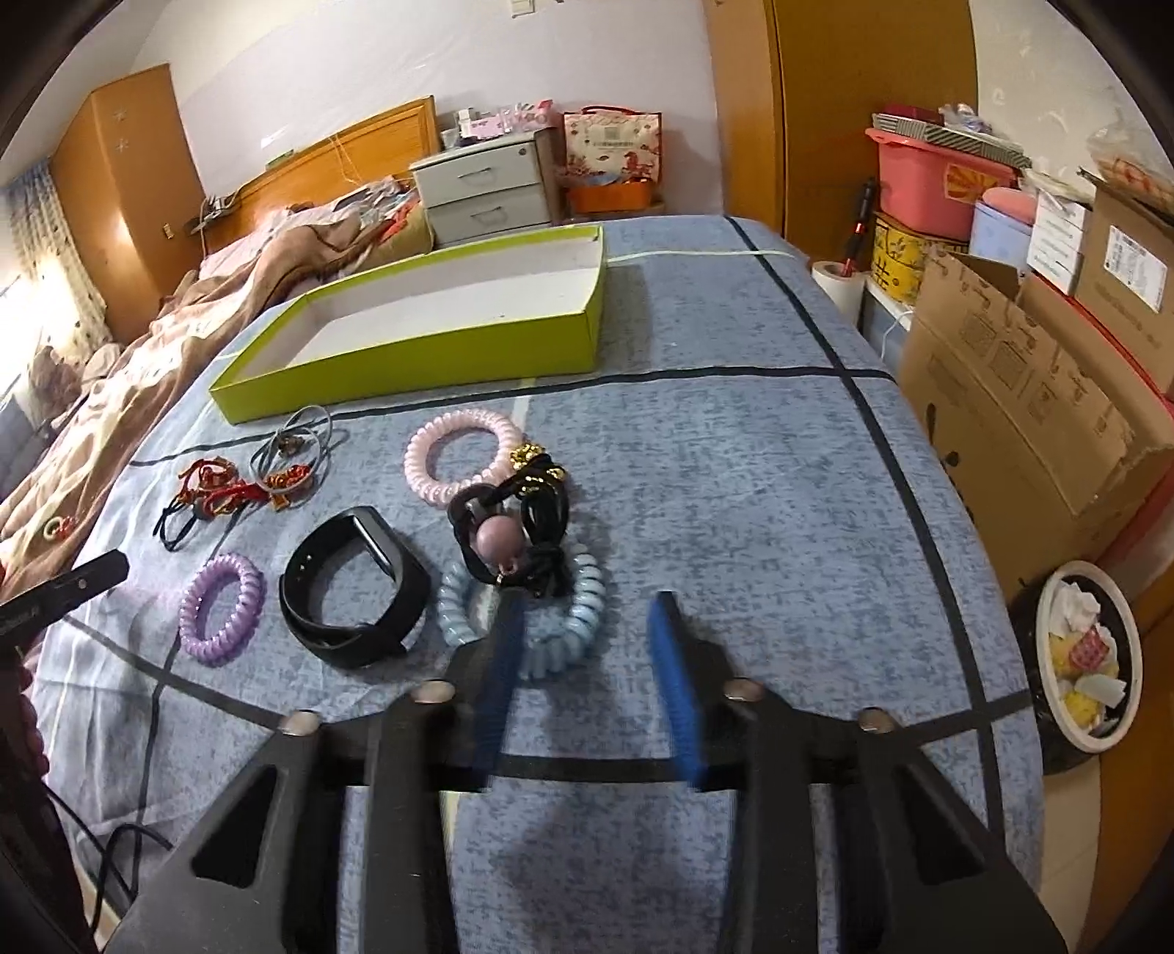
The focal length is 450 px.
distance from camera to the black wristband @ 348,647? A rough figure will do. ~12 cm
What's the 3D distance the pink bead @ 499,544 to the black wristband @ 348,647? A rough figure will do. ~6 cm
